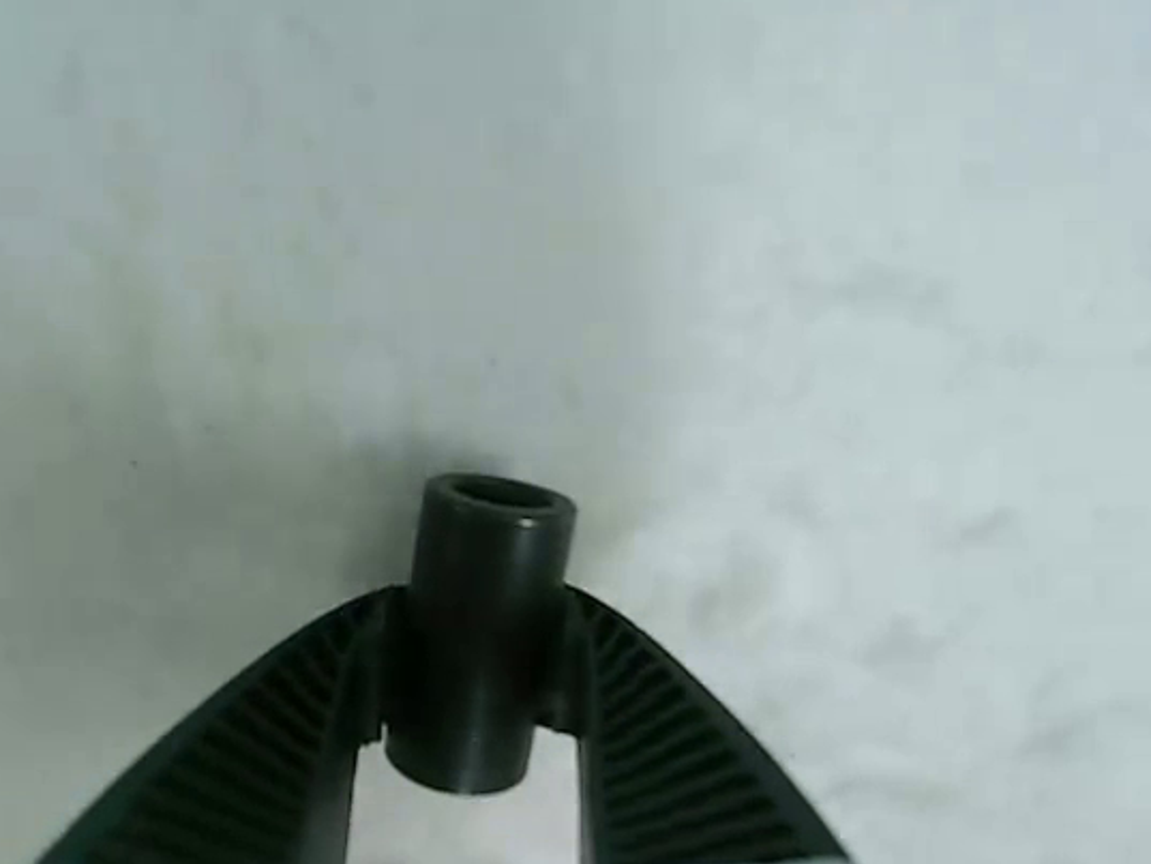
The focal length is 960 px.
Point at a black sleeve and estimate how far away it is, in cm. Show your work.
Position in the image: (485, 629)
Edges: (446, 792), (504, 480)
Span in the image = sqrt((504 - 446)**2 + (792 - 480)**2) = 317 px
Actual span ~ 4.0 cm
Distance from the camera = focal length * actual span / span in the image = 960 * 4.0 / 317 = 12.1 cm
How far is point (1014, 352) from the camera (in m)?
0.121
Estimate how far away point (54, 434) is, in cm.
12.7
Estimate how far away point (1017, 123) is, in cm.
11.3
